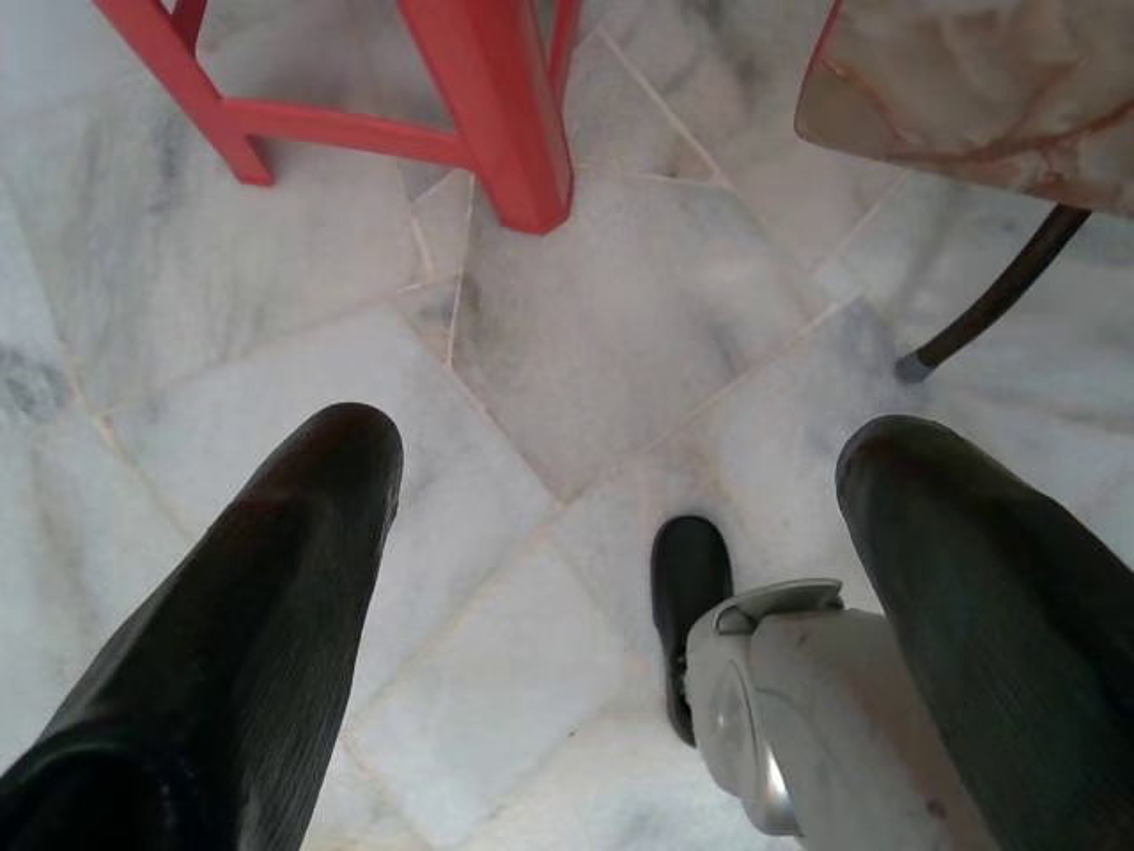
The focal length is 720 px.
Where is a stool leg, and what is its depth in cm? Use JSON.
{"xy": [482, 48], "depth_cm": 42.2}
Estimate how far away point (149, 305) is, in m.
0.678
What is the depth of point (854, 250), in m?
0.648
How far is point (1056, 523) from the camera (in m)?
0.070
